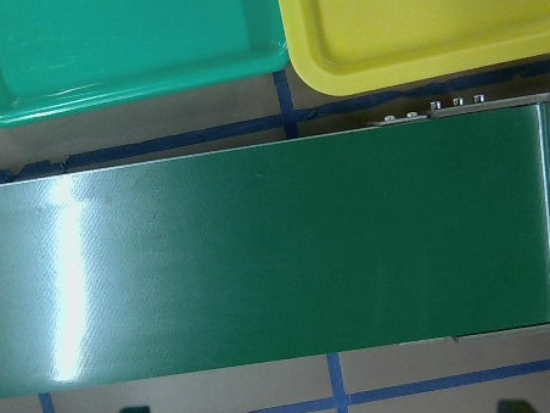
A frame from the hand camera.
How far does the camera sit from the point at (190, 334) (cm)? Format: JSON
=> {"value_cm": 39.4}
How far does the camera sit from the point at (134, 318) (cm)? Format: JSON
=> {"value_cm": 39.3}
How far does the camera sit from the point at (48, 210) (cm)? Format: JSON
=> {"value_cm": 38.2}
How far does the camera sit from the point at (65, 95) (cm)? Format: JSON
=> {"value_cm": 42.9}
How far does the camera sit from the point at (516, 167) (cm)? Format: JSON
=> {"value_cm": 37.1}
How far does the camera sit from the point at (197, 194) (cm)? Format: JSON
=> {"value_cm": 37.8}
